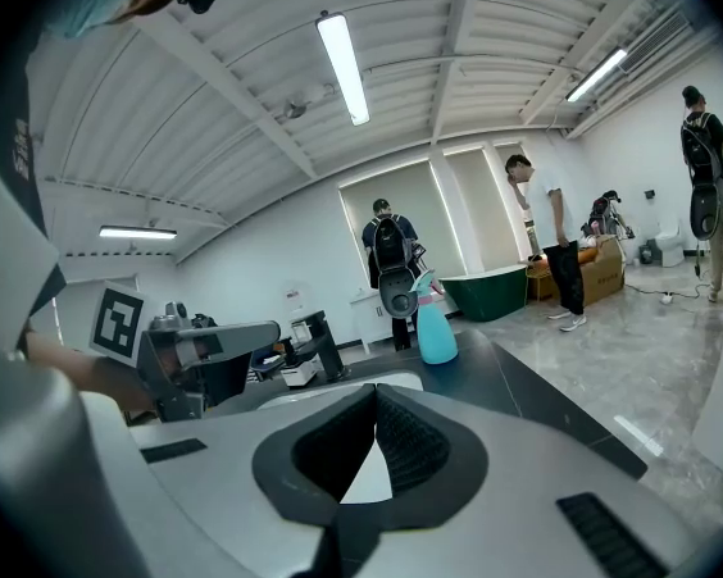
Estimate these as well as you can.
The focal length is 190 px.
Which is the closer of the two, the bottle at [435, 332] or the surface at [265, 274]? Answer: the bottle at [435, 332]
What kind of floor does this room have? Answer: Shiny grey marble-look flooring
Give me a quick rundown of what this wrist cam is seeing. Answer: The gripper's jaws are in the foreground, pointing toward a dark surface with a spray bottle by it. Behind that is a white-walled room with several people, some wearing backpack-like gear, plus a bathtub and a toilet. A second gripper with a square black-and-white marker is on the left.
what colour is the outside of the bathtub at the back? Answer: The outside of the bathtub is dark green.
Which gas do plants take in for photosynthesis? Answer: Plants take in carbon dioxide for photosynthesis.
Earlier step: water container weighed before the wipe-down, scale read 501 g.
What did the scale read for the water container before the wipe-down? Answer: The scale read 501 g.
